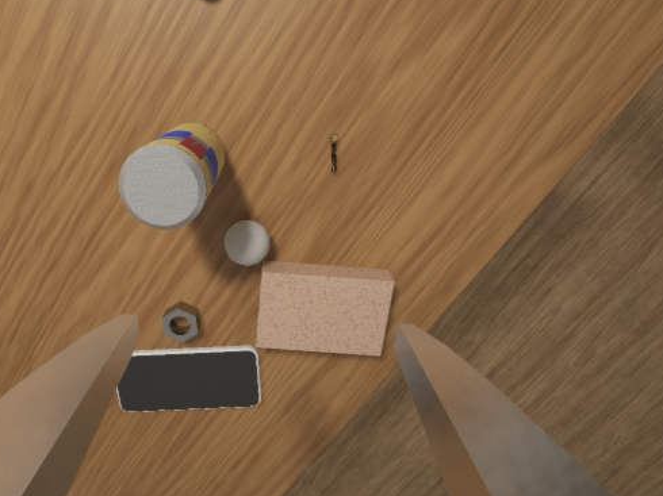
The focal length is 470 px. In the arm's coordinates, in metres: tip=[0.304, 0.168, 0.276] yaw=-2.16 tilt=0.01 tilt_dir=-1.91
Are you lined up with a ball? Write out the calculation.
Ball: pixel (246, 242)
Going straight down, the gripper lands at: (269, 173)
Gap right in the image ≈ -0.017 m
Gap up in the image ≈ -0.051 m
Image right, in the arm's axes = (cos(yaw), sin(yaw)) = (cos(-2.16), sin(-2.16)) = (-0.556, -0.831)
Image up, in the arm's axes = (-sin(yaw), cos(yaw)) = (0.831, -0.556)
Move = gap right × image right + gap up × image up = -0.017 × (-0.556, -0.831) + (-0.051) × (0.831, -0.556) = (-0.033, 0.042) m
New position = tip + move = (0.304, 0.168) + (-0.033, 0.042) = (0.271, 0.210) m
Length of the move = √((-0.033)² + 0.042²) = 0.053 m
Lined up (within 0.02 m)? 0.053 ≥ 0.02, so no
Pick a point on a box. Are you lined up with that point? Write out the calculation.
Box: pixel (324, 308)
Going straight down, the gripper lands at: (269, 173)
Gap right in the image ≈ 0.053 m
Gap up in the image ≈ -0.116 m
Image right, in the arm's axes = (cos(yaw), sin(yaw)) = (cos(-2.16), sin(-2.16)) = (-0.556, -0.831)
Image up, in the arm's axes = (-sin(yaw), cos(yaw)) = (0.831, -0.556)
Move = gap right × image right + gap up × image up = 0.053 × (-0.556, -0.831) + (-0.116) × (0.831, -0.556) = (-0.126, 0.020) m
New position = tip + move = (0.304, 0.168) + (-0.126, 0.020) = (0.178, 0.188) m
Length of the move = √((-0.126)² + 0.020²) = 0.128 m
Lined up (within 0.02 m)? 0.128 ≥ 0.02, so no
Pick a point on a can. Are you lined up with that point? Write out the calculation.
Can: pixel (172, 176)
Going straight down, the gripper lands at: (269, 173)
Gap right in the image ≈ -0.058 m
Gap up in the image ≈ 0.024 m
Image right, in the arm's axes = (cos(yaw), sin(yaw)) = (cos(-2.16), sin(-2.16)) = (-0.556, -0.831)
Image up, in the arm's axes = (-sin(yaw), cos(yaw)) = (0.831, -0.556)
Move = gap right × image right + gap up × image up = -0.058 × (-0.556, -0.831) + 0.024 × (0.831, -0.556) = (0.052, 0.035) m
New position = tip + move = (0.304, 0.168) + (0.052, 0.035) = (0.356, 0.203) m
Length of the move = √(0.052² + 0.035²) = 0.063 m
Lined up (within 0.02 m)? 0.063 ≥ 0.02, so no
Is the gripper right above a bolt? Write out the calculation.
Bolt: pixel (333, 150)
Going straight down, the gripper lands at: (269, 173)
Gap right in the image ≈ 0.054 m
Gap up in the image ≈ 0.023 m
Image right, in the arm's axes = (cos(yaw), sin(yaw)) = (cos(-2.16), sin(-2.16)) = (-0.556, -0.831)
Image up, in the arm's axes = (-sin(yaw), cos(yaw)) = (0.831, -0.556)
Move = gap right × image right + gap up × image up = 0.054 × (-0.556, -0.831) + 0.023 × (0.831, -0.556) = (-0.011, -0.058) m
New position = tip + move = (0.304, 0.168) + (-0.011, -0.058) = (0.293, 0.110) m
Length of the move = √((-0.011)² + (-0.058)²) = 0.059 m
Lined up (within 0.02 m)? 0.059 ≥ 0.02, so no
